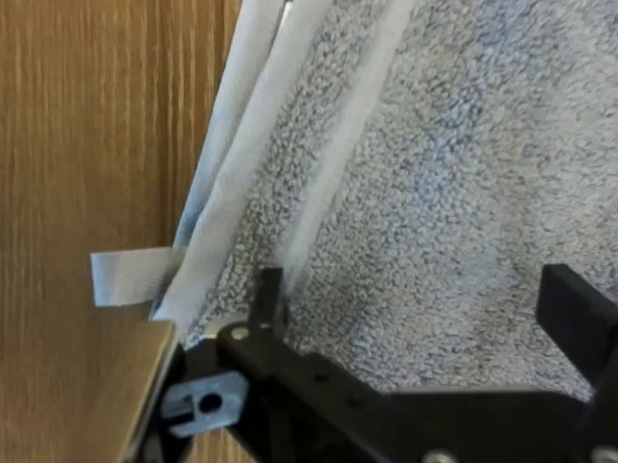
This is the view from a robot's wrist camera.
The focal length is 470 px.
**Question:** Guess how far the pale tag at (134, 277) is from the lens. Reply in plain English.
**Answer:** It's about 167 mm away.

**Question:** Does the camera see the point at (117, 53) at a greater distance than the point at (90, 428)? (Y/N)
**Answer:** Y

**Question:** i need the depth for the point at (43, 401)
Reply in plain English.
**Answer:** Looks like 172 mm.

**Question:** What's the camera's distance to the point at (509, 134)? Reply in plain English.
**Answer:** Maybe 160 mm.

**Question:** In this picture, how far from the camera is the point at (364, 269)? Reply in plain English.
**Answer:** Around 165 mm.

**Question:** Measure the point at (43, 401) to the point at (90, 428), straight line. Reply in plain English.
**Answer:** Close to 105 mm.

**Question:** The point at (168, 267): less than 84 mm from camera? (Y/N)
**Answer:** N

